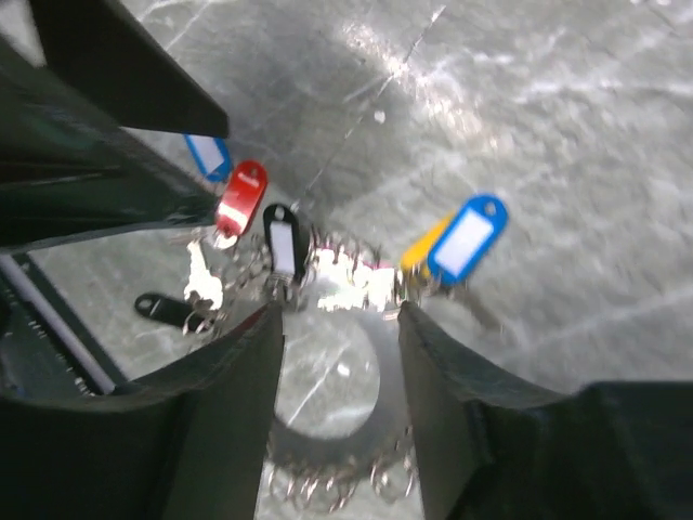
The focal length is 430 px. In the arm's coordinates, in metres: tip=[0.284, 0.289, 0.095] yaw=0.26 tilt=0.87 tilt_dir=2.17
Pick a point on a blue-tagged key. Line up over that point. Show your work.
Blue-tagged key: pixel (478, 224)
Spot straight below the gripper: (404, 282)
Gap right in the picture: about 0.038 m
Gap up in the picture: about 0.030 m
Picture right, in the arm's axes = (cos(yaw), sin(yaw)) = (cos(0.26), sin(0.26)) = (0.966, 0.257)
Picture up, in the arm's axes = (-sin(yaw), cos(yaw)) = (-0.257, 0.966)
Move = gap right * picture right + gap up * picture up = 0.038 * (0.966, 0.257) + 0.030 * (-0.257, 0.966) = (0.029, 0.039) m
New position = tip + move = (0.284, 0.289) + (0.029, 0.039) = (0.313, 0.328) m
Length of the move = sqrt(0.029^2 + 0.039^2) = 0.049 m
Lined up already (within 0.02 m)? 0.049 >= 0.02, so no
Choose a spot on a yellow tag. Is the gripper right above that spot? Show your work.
Yellow tag: pixel (415, 257)
Spot straight below the gripper: (404, 282)
Gap right in the picture: about 0.006 m
Gap up in the picture: about 0.013 m
Picture right, in the arm's axes = (cos(yaw), sin(yaw)) = (cos(0.26), sin(0.26)) = (0.966, 0.257)
Picture up, in the arm's axes = (-sin(yaw), cos(yaw)) = (-0.257, 0.966)
Move = gap right * picture right + gap up * picture up = 0.006 * (0.966, 0.257) + 0.013 * (-0.257, 0.966) = (0.002, 0.014) m
New position = tip + move = (0.284, 0.289) + (0.002, 0.014) = (0.286, 0.303) m
Length of the move = sqrt(0.002^2 + 0.014^2) = 0.014 m
Lined up (within 0.02 m)? 0.014 < 0.02, so yes
